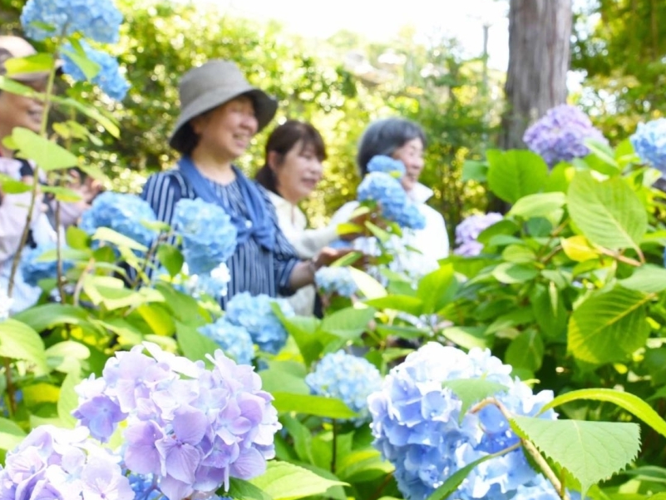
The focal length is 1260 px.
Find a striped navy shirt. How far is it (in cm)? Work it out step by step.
Position in the image: (248, 253)
Edge pixels: (155, 174), (294, 290)
Apparent size = sqrt((294 - 155)^2 + (290 - 174)^2) = 181 px
Actual size: about 47.1 cm
Depth = focal length * actual size / apparent size = 1260 * 47.1 / 181 = 327.9 cm
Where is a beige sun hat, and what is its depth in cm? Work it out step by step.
Position in the image: (216, 94)
Edge pixels: (180, 103), (273, 96)
Apparent size = sqrt((273 - 180)^2 + (103 - 96)^2) = 93 px
Actual size: about 25.8 cm
Depth = focal length * actual size / apparent size = 1260 * 25.8 / 93 = 349.5 cm
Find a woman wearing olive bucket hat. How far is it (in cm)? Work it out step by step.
Position in the image: (224, 182)
Edge pixels: (192, 70), (273, 295)
Apparent size = sqrt((273 - 192)^2 + (295 - 70)^2) = 239 px
Actual size: about 64.8 cm
Depth = focal length * actual size / apparent size = 1260 * 64.8 / 239 = 341.6 cm
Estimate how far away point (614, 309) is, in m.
1.93
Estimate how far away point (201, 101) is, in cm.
341.1
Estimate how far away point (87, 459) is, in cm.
151.1
